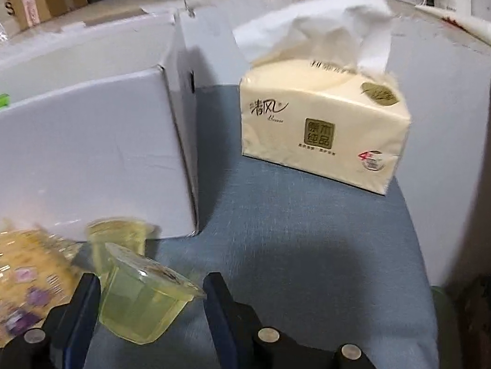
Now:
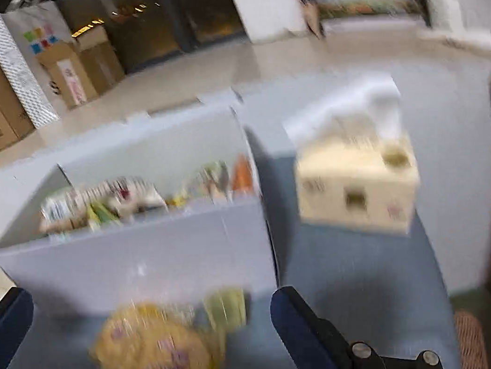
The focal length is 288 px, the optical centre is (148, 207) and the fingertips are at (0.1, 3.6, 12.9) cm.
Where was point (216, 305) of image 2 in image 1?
[103, 240]
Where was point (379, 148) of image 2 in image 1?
[358, 77]
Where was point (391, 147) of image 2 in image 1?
[375, 80]
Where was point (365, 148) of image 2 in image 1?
[339, 74]
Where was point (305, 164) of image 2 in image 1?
[254, 79]
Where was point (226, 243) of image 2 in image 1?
[123, 150]
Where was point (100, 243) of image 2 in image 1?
out of view
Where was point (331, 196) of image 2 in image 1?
[285, 123]
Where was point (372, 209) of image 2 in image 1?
[340, 150]
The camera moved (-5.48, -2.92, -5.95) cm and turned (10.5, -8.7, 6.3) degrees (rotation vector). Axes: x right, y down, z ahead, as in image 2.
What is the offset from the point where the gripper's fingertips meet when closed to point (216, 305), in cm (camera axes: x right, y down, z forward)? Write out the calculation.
Same point in image 1: (103, 240)
Lens distortion: small
With the camera's turn undone = (103, 240) rotated by (-10.5, 8.7, -6.3) degrees = (153, 297)
Parallax in x = 153 - 216 = -63 px
Pixels from centre = 153 - 148 = 5 px
Depth = (focal length * move right - pixels from centre * move ahead) / parallax = (288 * (-5.48) - 5 * (-5.95)) / (-63) = (-1578.24 - (-29.75)) / (-63) = -1548.49 / (-63) = 24.6 cm
Right of the camera: about 6.1 cm
Down from the camera: about 8.9 cm
Offset = (right, down, depth) - fingertips = (6.1, 8.9, 24.6) - (0.1, 3.6, 12.9) = (6.0, 5.3, 11.7) cm
If I closed now, would that point be between the fingertips? no
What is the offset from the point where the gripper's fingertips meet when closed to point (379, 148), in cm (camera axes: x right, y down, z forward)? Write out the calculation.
Same point in image 1: (358, 77)
Lens distortion: too large to triangulate
Depth by eye: about 20.5 cm
Right of the camera: about 22.1 cm
Down from the camera: about -5.6 cm
Offset = (right, down, depth) - fingertips = (22.1, -5.6, 20.5) - (0.1, 3.6, 12.9) = (22.0, -9.2, 7.6) cm
If I closed now, would that point be between the fingertips? no
